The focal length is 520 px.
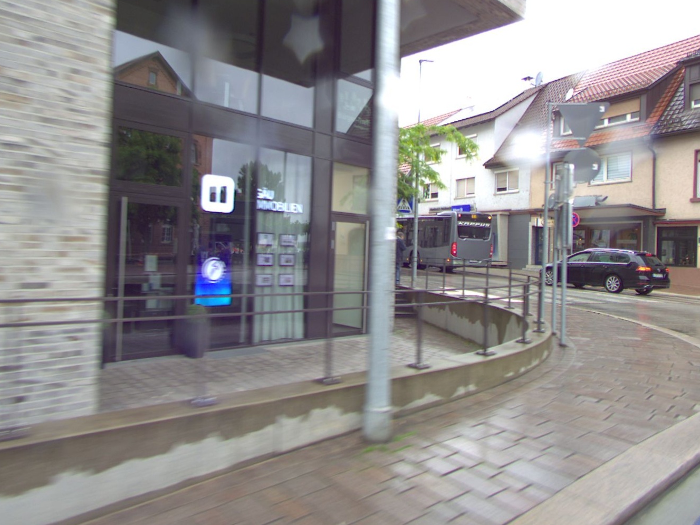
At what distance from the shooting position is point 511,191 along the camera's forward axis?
31037mm

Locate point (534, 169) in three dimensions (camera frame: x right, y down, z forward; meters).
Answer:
(10.19, -5.00, 29.72)

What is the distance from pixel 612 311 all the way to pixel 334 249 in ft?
21.2

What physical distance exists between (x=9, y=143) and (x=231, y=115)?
17.3 ft

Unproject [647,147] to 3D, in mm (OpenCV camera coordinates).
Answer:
(13379, -5024, 24368)

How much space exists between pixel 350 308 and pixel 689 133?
740 inches

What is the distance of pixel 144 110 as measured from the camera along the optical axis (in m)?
7.72

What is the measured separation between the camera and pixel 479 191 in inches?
1308

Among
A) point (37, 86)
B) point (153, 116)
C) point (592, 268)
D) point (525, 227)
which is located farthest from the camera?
point (525, 227)

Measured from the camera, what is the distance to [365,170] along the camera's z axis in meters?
11.8

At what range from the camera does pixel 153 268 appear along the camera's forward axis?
11271mm

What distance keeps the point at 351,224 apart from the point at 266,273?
117 inches

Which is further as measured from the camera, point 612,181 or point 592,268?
point 612,181

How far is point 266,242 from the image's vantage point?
9929 mm

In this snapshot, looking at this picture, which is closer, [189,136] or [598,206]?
[189,136]

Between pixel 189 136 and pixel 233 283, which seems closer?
pixel 189 136

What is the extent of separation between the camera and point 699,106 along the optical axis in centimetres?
2295

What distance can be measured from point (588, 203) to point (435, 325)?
14935mm

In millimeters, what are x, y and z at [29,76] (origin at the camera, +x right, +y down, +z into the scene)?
(-2566, -1429, 3973)

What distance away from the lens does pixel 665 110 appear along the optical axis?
24.1 m

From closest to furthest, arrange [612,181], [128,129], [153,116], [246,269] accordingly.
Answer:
[153,116], [128,129], [246,269], [612,181]

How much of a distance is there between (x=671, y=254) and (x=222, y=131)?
22.3 meters

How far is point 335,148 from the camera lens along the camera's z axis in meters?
10.7
